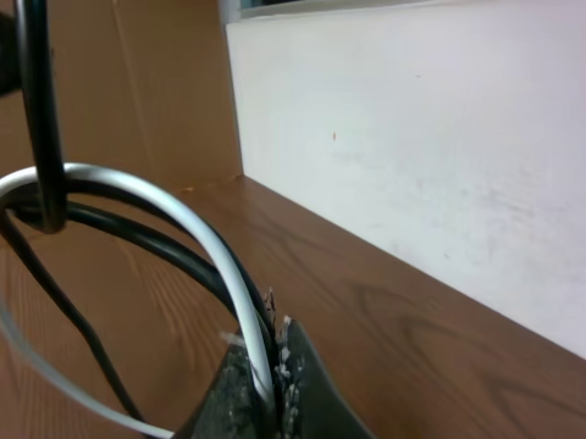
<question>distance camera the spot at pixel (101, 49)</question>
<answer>72.5cm or so.</answer>
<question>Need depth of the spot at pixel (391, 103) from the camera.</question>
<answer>54.8cm, roughly.</answer>
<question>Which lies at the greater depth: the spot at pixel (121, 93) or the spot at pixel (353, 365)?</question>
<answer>I think the spot at pixel (121, 93).</answer>
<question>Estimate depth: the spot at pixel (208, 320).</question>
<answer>Around 52.6cm.</answer>
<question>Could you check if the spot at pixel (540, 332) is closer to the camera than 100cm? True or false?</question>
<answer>true</answer>
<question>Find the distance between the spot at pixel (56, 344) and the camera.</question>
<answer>Roughly 49.4cm from the viewpoint.</answer>
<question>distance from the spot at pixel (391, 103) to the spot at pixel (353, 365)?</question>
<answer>34.3cm or so.</answer>
